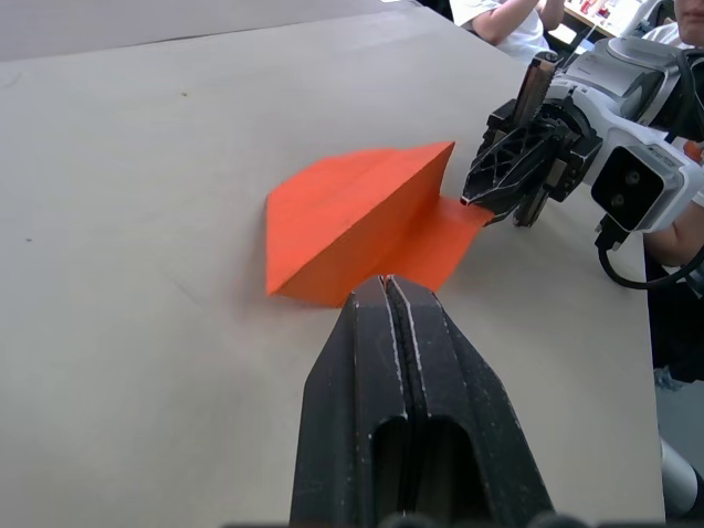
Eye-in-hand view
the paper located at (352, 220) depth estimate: 181 mm
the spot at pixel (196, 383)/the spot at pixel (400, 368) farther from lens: the spot at pixel (196, 383)
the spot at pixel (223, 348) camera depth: 165 mm
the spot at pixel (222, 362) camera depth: 161 mm
